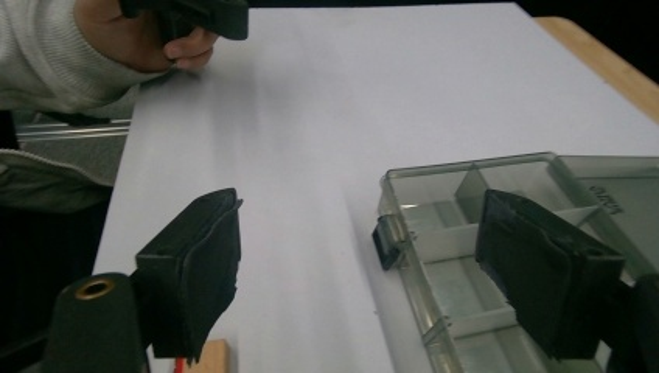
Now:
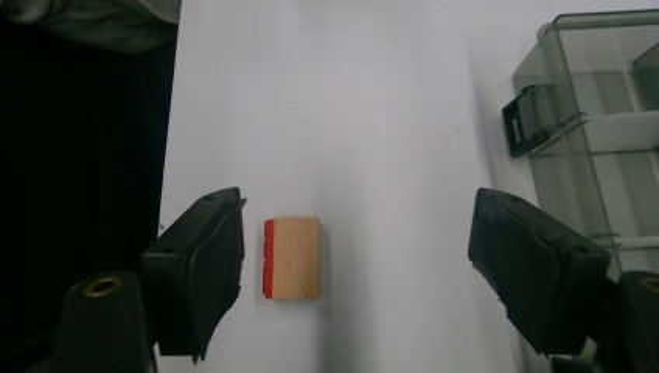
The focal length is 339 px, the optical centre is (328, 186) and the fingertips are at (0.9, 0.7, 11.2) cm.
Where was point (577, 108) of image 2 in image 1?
[406, 229]
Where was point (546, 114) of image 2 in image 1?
[392, 235]
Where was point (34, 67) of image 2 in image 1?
out of view
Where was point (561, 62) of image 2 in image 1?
[394, 201]
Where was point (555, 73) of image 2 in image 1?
[392, 207]
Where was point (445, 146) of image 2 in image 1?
[332, 267]
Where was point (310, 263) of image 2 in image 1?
out of view
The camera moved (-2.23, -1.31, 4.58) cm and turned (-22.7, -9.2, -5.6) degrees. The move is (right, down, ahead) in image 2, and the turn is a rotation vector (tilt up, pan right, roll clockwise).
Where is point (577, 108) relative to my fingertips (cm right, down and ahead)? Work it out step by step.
In image 1: (406, 229)
Lens distortion: small
Without the rotation = (406, 229) rotated by (22.7, 9.2, 5.6) degrees = (471, 102)
Parallax in x = 471 − 577 = -106 px
Pixels from centre = 471 − 328 = 143 px
Depth = (focal length × move right − pixels from centre × move ahead) / parallax = (339 × (-2.23) − 143 × 4.58) / (-106) = (-755.97 − 654.94) / (-106) = -1410.91 / (-106) = 13.3 cm
Right of the camera = (x − centre x) × depth / focal length = (577 − 328) × 13.3 / 339 = 9.8 cm
Down from the camera = (y − centre y) × depth / focal length = (108 − 186) × 13.3 / 339 = -3.1 cm
Offset = (right, down, depth) − fingertips = (9.8, -3.1, 13.3) − (0.9, 0.7, 11.2) = (8.9, -3.8, 2.1) cm
Would closing now pinch that exact spot? no
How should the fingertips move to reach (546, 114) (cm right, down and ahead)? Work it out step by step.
In image 1: (392, 235)
Lens distortion: small
Without the rotation = (392, 235) rotated by (22.7, 9.2, 5.6) degrees = (454, 107)
Parallax in x = 454 − 546 = -92 px
Pixels from centre = 454 − 328 = 126 px
Depth = (focal length × move right − pixels from centre × move ahead) / parallax = (339 × (-2.23) − 126 × 4.58) / (-92) = (-755.97 − 577.08) / (-92) = -1333.05 / (-92) = 14.5 cm
Right of the camera = (x − centre x) × depth / focal length = (546 − 328) × 14.5 / 339 = 9.3 cm
Down from the camera = (y − centre y) × depth / focal length = (114 − 186) × 14.5 / 339 = -3.1 cm
Offset = (right, down, depth) − fingertips = (9.3, -3.1, 14.5) − (0.9, 0.7, 11.2) = (8.4, -3.8, 3.3) cm
Would closing now pinch that exact spot? no
